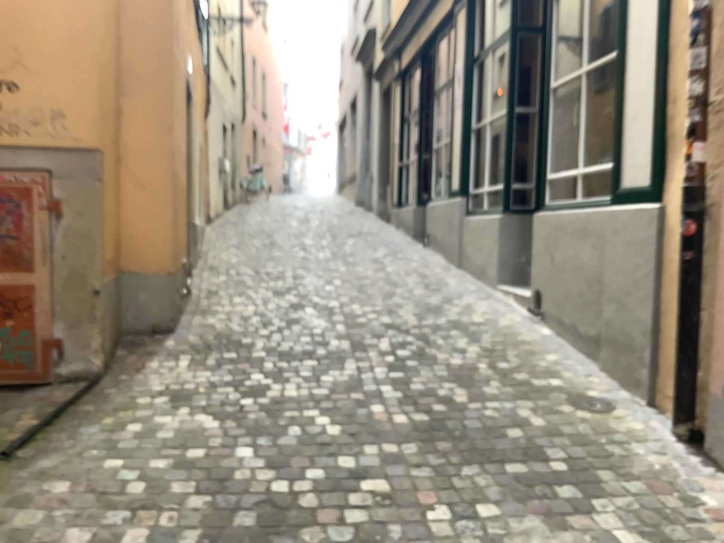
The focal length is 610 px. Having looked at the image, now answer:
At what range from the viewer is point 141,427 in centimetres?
304

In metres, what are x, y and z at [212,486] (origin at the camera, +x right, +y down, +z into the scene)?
(-0.60, 0.89, 2.54)

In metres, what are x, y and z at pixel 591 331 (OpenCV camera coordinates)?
(1.60, 0.40, 4.17)

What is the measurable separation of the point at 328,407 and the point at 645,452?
1.62 metres

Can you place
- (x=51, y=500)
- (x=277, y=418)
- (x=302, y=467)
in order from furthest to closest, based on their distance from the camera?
(x=277, y=418)
(x=302, y=467)
(x=51, y=500)

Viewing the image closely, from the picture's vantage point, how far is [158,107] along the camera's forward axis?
453cm

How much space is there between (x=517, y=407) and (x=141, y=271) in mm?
2876

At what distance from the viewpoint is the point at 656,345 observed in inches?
136

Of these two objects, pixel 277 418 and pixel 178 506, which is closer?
pixel 178 506

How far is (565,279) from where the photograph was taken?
462 centimetres

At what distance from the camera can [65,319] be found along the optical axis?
3.74 m

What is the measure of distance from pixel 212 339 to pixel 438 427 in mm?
2035

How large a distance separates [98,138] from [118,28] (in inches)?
45.5

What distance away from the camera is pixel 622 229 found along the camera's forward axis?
375 cm

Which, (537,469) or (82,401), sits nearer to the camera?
(537,469)

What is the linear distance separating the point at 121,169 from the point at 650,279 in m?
3.62

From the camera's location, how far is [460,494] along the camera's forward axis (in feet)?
8.43

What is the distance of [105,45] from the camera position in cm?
371

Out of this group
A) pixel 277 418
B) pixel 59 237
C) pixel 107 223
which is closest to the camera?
pixel 277 418

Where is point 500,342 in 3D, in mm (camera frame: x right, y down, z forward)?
(1065, 519, 4520)

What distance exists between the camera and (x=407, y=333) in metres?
4.70

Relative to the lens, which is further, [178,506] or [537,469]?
[537,469]

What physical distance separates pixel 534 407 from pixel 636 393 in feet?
2.21
